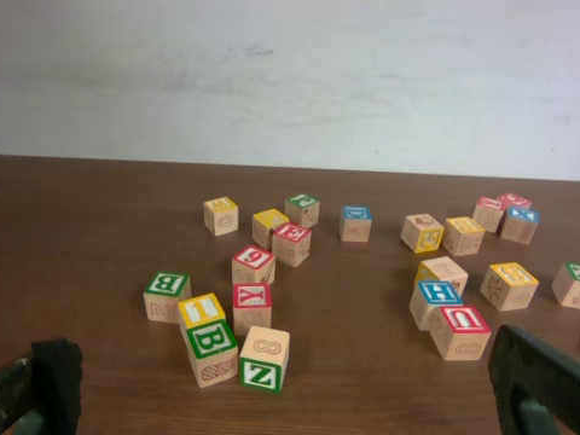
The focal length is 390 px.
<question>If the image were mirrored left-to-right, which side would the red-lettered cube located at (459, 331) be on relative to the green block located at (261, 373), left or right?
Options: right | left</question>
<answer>left</answer>
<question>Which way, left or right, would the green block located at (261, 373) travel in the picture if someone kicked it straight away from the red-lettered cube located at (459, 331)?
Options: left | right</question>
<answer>left</answer>
